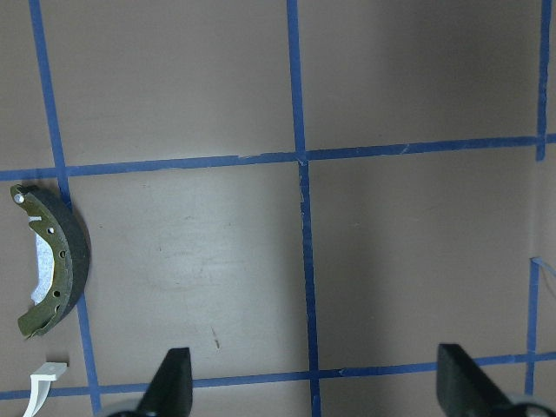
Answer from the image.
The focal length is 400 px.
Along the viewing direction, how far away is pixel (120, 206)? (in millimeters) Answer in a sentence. Pixel (120, 206) sits about 406 mm away.
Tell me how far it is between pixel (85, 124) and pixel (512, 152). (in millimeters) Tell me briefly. Close to 426 mm.
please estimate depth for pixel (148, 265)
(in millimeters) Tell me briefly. Somewhere near 417 mm.
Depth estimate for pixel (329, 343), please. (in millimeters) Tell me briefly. Depth: 437 mm.
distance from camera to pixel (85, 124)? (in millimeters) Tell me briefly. About 392 mm.
